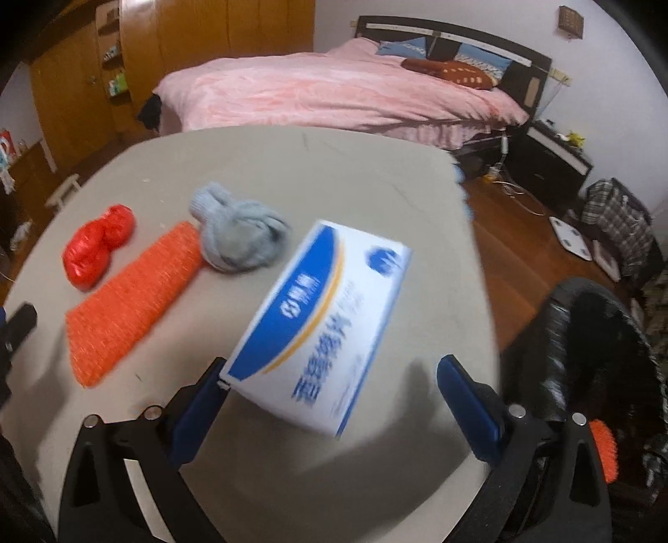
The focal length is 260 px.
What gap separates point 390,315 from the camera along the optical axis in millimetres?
146

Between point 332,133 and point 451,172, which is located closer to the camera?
point 451,172

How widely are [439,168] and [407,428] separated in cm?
27.5

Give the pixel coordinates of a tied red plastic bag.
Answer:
(98, 251)

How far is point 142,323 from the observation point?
0.405 feet

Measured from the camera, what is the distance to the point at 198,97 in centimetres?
42.5

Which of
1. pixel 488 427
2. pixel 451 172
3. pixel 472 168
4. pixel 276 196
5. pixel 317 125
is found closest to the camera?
pixel 488 427

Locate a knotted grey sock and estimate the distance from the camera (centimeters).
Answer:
[238,238], 12.9 centimeters

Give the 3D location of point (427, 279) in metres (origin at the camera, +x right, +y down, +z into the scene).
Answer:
(0.062, -0.004, 0.163)

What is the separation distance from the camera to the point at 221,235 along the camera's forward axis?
0.13m

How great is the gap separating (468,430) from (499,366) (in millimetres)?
76

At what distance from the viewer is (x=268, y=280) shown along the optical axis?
15.7 cm

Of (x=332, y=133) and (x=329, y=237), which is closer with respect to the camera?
(x=329, y=237)

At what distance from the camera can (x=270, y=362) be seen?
0.323ft

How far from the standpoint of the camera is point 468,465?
9.3 centimetres

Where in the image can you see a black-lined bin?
(585, 347)

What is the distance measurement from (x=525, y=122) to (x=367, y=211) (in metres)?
1.86

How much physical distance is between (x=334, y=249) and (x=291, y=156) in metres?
0.18

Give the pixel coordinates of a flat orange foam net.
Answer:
(134,293)

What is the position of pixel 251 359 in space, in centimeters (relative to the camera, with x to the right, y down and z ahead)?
(-3.4, 3.0, 9.8)

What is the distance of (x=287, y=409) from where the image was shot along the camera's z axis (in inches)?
3.52
